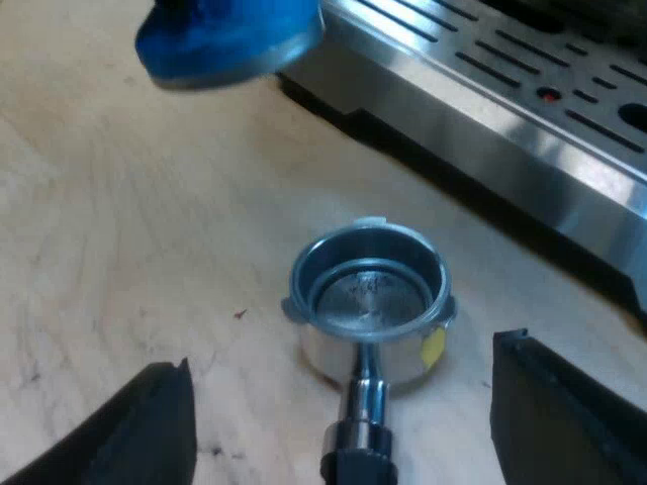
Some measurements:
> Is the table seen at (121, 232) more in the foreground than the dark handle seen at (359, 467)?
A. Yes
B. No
B
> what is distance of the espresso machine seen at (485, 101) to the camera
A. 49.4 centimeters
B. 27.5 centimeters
B
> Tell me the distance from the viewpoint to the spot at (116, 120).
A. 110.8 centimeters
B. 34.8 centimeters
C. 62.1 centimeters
B
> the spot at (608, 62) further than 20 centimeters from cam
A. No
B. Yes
B
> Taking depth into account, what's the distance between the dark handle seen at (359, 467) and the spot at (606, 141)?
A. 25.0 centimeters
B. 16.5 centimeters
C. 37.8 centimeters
B
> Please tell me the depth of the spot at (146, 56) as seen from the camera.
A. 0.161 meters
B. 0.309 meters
A
